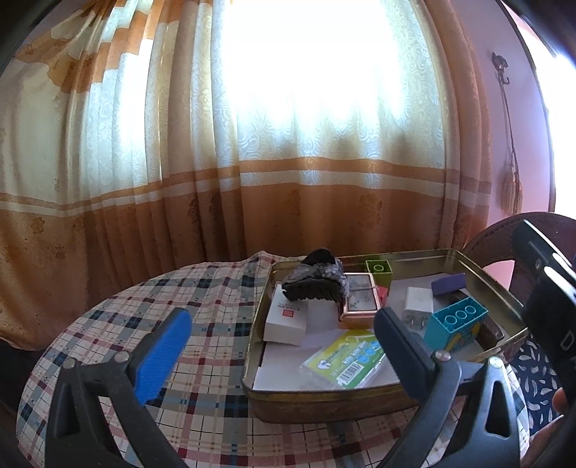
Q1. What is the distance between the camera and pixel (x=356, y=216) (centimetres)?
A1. 50.2

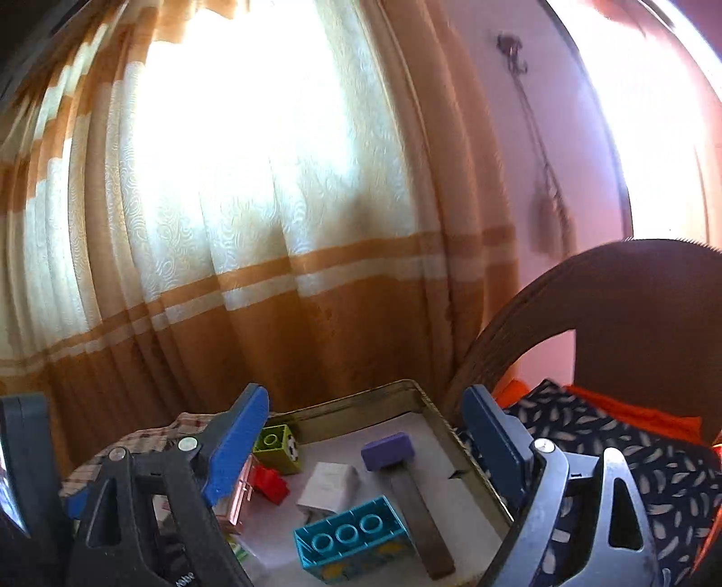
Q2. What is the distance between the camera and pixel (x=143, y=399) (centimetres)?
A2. 51.7

